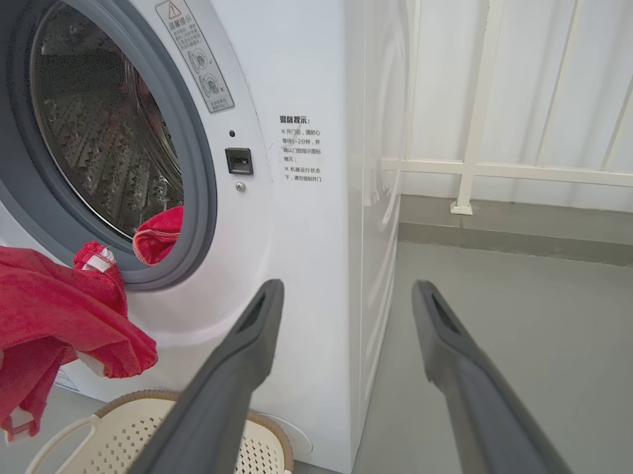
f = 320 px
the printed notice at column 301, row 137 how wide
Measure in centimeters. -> Around 3.1 cm, I'd say.
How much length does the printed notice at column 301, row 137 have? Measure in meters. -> Approximately 0.047 m.
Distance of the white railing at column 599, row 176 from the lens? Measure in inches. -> Close to 37.7 in.
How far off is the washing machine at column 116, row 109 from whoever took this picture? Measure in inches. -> That's 24.3 in.
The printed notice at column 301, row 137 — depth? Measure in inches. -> The depth is 8.8 in.
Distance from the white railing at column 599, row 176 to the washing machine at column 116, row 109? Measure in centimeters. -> roughly 127.0 cm
